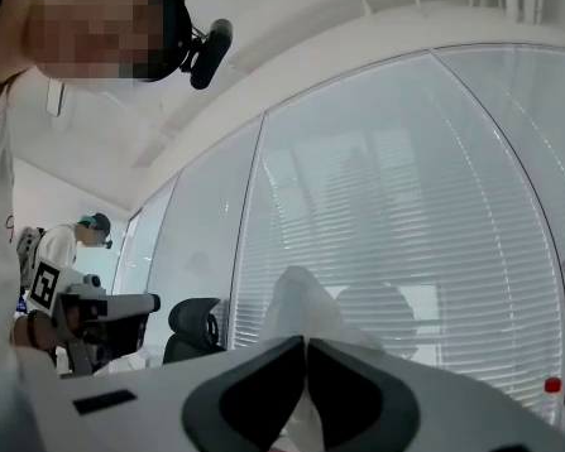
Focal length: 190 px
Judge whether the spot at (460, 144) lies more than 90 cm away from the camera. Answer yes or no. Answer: No
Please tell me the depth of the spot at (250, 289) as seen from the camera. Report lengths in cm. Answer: About 73.5 cm
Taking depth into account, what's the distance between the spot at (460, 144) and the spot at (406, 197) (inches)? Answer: About 11.2 in
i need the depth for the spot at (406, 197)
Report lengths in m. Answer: About 0.516 m
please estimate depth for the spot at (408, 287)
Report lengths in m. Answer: About 0.421 m
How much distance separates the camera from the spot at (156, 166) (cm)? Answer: About 283.4 cm
